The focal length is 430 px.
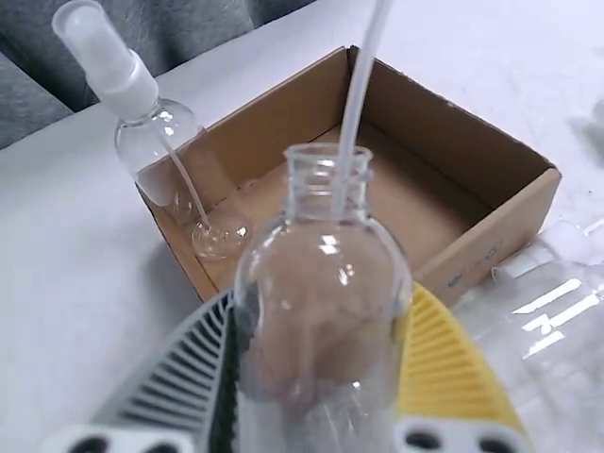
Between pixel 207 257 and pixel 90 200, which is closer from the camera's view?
pixel 207 257

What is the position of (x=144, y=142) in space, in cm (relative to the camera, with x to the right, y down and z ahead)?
(-6.9, -3.7, 18.5)

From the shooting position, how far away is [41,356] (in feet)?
0.876

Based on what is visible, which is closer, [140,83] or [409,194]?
[140,83]

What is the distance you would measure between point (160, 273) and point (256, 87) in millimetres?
204

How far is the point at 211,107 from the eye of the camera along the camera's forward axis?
1.287 ft

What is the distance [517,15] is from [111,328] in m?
0.409

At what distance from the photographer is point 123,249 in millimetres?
310

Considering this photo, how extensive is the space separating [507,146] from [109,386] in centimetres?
24.8

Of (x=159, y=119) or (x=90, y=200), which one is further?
(x=90, y=200)

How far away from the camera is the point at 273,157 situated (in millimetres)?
289

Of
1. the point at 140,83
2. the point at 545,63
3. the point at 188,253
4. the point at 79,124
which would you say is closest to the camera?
the point at 140,83

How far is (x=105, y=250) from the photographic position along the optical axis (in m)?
0.314

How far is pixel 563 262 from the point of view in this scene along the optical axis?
20.2 centimetres

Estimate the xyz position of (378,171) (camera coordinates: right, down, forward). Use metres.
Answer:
(0.051, -0.038, 0.288)

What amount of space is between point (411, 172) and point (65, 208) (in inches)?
11.17

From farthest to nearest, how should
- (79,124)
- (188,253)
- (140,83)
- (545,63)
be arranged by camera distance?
(79,124) → (545,63) → (188,253) → (140,83)

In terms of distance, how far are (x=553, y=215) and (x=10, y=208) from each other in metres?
0.424

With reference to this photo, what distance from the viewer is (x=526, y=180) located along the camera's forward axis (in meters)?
0.209

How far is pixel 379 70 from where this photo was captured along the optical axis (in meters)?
0.263

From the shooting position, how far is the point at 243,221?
26.5cm

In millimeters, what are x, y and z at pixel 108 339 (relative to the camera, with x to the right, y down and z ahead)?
(-120, 69, 263)

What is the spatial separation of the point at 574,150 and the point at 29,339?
36.6cm
